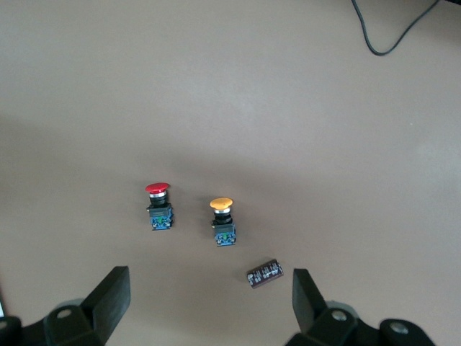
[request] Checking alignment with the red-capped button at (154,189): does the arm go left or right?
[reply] Left!
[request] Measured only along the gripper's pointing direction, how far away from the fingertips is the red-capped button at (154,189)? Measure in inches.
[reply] Roughly 12.2 inches ahead of the tips.
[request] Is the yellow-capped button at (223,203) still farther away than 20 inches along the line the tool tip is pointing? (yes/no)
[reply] no
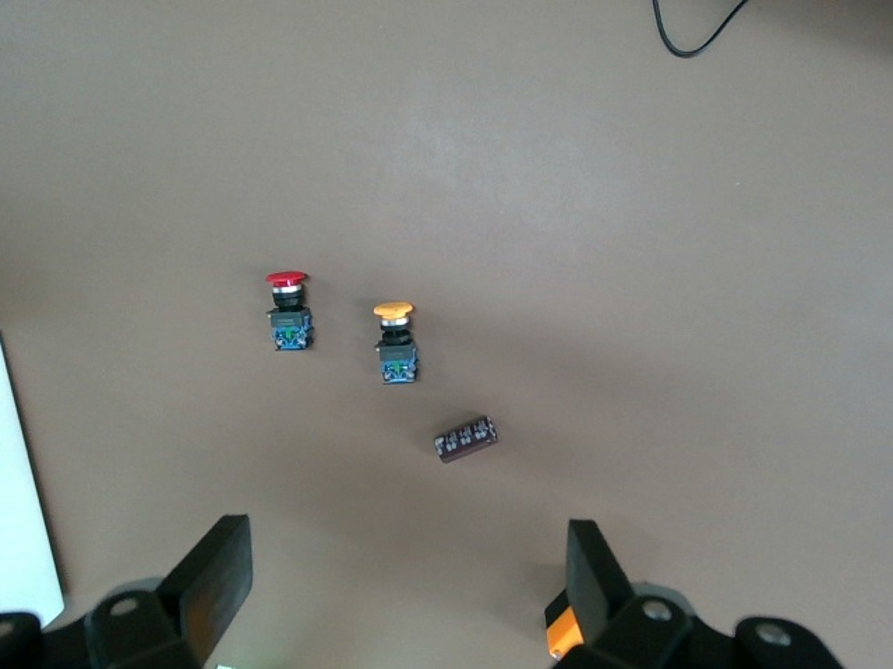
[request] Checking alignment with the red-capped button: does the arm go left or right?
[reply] Left!
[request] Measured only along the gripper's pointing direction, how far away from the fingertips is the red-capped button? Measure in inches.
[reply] Roughly 15.1 inches ahead of the tips.
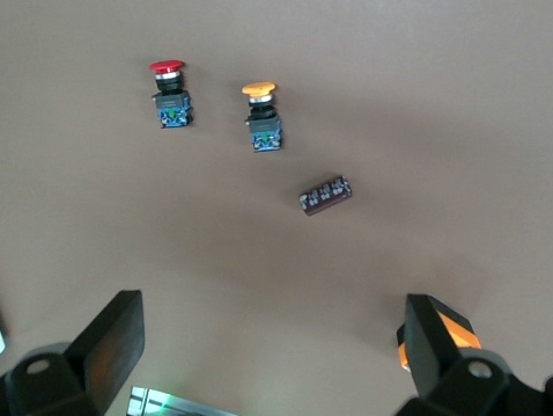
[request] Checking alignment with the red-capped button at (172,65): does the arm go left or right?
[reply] Left!
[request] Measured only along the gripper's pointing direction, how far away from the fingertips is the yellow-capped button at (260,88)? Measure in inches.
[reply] Roughly 14.5 inches ahead of the tips.
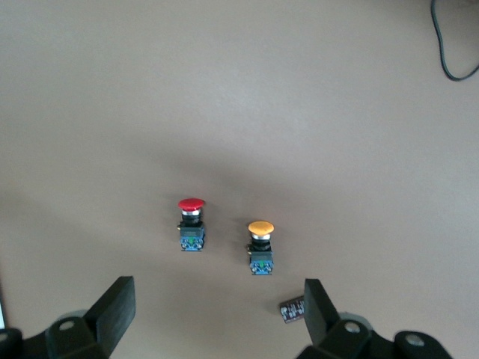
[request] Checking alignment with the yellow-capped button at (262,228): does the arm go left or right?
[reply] Right!
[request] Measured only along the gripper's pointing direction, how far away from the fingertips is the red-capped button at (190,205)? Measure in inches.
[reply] Roughly 10.8 inches ahead of the tips.
